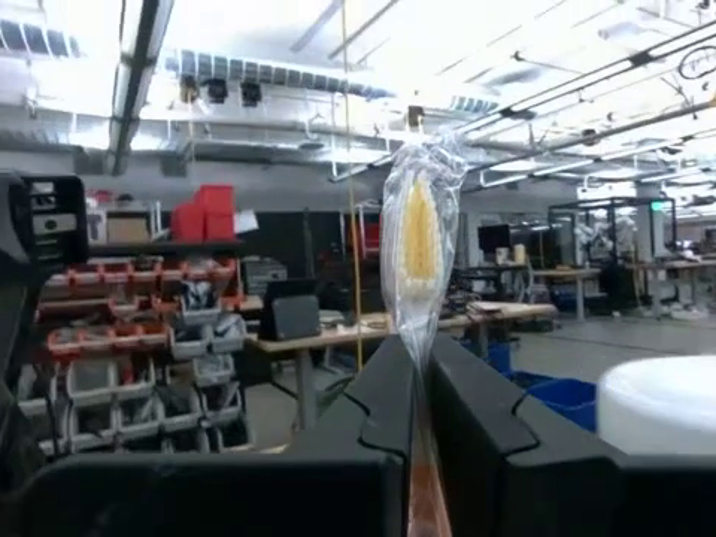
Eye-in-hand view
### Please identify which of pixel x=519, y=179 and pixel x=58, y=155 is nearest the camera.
Pixel x=58, y=155 sits closer.

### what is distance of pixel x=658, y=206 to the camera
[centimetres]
Maybe 518cm.

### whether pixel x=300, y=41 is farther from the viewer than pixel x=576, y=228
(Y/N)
N

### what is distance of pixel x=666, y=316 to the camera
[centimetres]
I'd say 512cm.

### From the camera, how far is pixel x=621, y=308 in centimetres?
About 532cm from the camera.

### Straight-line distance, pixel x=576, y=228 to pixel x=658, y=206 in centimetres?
I get 89cm.

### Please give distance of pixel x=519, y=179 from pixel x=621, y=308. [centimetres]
~184cm

